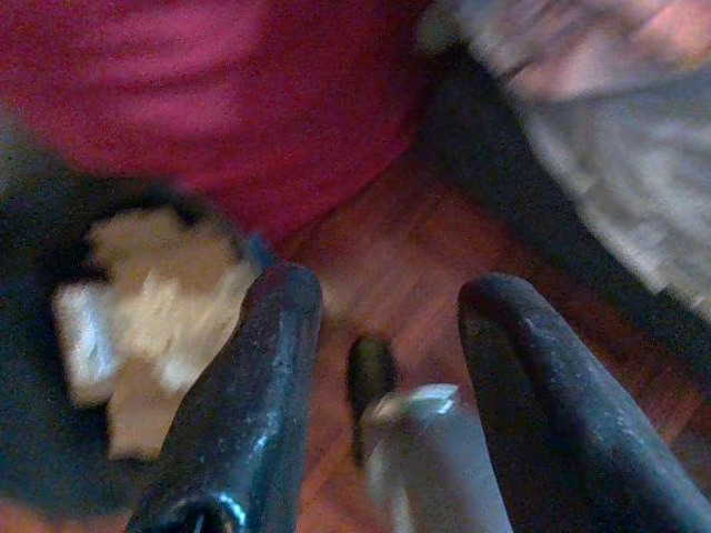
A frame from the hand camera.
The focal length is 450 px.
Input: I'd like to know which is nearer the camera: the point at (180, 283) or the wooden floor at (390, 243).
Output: The point at (180, 283) is nearer the lens.
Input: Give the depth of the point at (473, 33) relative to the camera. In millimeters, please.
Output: Roughly 303 mm from the viewpoint.
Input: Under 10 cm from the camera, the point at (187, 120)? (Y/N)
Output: N
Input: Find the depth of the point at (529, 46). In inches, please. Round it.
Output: About 11 in.
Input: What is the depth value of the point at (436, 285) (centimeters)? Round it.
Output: Depth: 65 cm.
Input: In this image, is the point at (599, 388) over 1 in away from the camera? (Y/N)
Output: Y
